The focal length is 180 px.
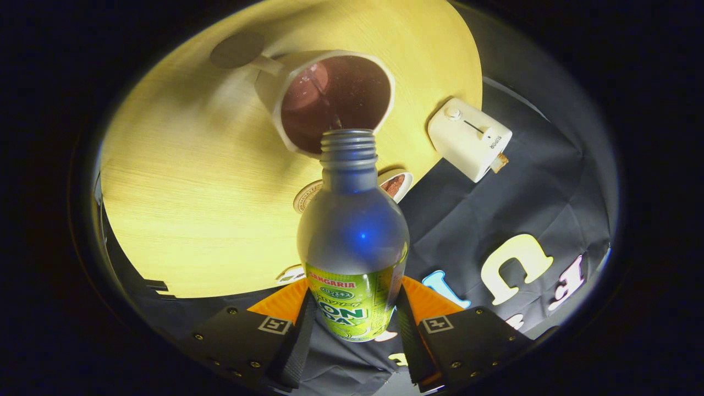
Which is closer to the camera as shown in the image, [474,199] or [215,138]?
[215,138]

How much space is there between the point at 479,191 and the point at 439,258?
34.4 centimetres

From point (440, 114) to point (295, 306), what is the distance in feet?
1.468

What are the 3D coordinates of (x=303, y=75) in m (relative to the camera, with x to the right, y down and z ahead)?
(-0.056, -0.158, 0.135)

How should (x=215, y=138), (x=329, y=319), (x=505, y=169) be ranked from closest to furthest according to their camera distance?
(x=329, y=319), (x=215, y=138), (x=505, y=169)

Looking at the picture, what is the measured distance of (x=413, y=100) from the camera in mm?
291

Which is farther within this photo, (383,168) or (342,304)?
(383,168)

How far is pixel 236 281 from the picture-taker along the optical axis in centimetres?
46.3

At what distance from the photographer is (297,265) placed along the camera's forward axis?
23.48 inches

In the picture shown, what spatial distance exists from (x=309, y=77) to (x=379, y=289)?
22.5 cm

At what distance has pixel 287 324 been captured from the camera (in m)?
0.066

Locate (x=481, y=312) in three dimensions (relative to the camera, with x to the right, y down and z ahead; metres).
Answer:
(0.069, 0.068, 0.063)

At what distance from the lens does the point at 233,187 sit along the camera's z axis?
235 mm

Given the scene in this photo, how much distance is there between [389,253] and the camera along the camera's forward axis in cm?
8.3

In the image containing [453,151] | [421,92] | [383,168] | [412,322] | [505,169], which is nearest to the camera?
[412,322]

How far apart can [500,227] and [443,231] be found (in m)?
0.251

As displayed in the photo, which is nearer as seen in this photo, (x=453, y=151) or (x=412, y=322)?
(x=412, y=322)

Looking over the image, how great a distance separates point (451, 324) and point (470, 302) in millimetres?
776

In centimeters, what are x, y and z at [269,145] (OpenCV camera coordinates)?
(-12.3, -9.7, 22.0)

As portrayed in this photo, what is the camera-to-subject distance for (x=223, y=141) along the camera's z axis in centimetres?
16.8

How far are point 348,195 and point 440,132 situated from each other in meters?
0.355

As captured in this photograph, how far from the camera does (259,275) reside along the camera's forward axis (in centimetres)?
51.7

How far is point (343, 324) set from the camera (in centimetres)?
10.8
